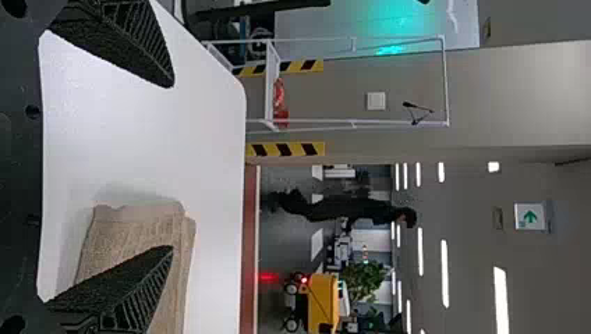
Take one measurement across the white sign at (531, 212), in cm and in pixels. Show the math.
Physical size ≈ 22.2 cm
Opposite edges: (531, 203), (531, 228)
Apparent size = 228 − 203 = 25 px
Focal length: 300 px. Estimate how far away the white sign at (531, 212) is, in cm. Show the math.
Depth = focal length × physical size / apparent size = 300 × 22.2 / 25 = 266.4 cm
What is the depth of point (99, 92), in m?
0.279
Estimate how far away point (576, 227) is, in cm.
234.3
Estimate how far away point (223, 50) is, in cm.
242.0
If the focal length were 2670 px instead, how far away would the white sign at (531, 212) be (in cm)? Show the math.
Depth = focal length × physical size / apparent size = 2670 × 22.2 / 25 = 2371.0 cm
